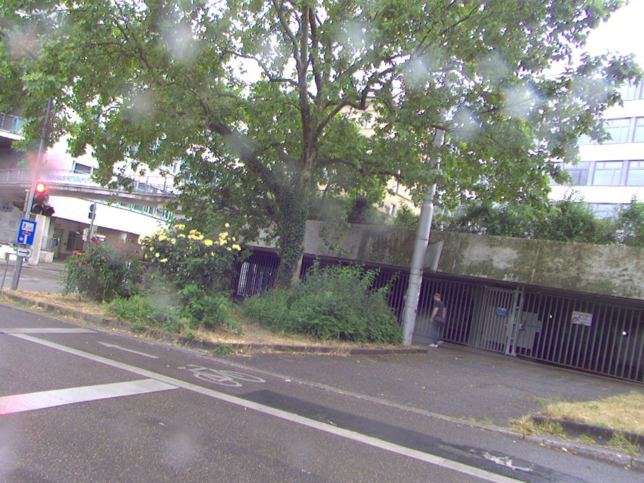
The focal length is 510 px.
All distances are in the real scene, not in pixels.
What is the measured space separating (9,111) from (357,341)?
478 inches

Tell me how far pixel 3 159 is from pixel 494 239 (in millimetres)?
40003

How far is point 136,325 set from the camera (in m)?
10.3

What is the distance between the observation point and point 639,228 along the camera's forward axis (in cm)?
1711

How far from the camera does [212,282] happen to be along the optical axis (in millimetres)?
11298

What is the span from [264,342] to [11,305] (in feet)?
21.2

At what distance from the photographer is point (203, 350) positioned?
925cm

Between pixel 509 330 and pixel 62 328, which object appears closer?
pixel 62 328

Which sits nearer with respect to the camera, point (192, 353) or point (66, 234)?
point (192, 353)

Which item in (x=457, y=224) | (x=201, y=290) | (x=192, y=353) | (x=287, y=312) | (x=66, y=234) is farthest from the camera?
(x=66, y=234)

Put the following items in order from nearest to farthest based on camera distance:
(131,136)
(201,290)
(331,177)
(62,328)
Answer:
(62,328) < (201,290) < (131,136) < (331,177)

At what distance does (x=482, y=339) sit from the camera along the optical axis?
20.3m

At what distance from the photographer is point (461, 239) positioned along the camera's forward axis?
64.8ft

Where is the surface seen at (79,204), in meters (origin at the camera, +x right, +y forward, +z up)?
(-18.94, 39.16, 2.82)

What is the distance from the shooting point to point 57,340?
813 centimetres

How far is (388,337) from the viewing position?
47.3 feet

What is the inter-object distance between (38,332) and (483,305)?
16634 mm

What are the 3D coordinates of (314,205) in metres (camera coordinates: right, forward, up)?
(-0.32, 20.24, 1.32)

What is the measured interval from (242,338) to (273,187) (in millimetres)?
6481

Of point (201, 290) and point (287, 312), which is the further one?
point (287, 312)

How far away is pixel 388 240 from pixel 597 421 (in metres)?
14.9

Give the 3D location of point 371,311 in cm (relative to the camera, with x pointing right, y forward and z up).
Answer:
(136, 1421, -188)

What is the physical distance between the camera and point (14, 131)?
36554mm
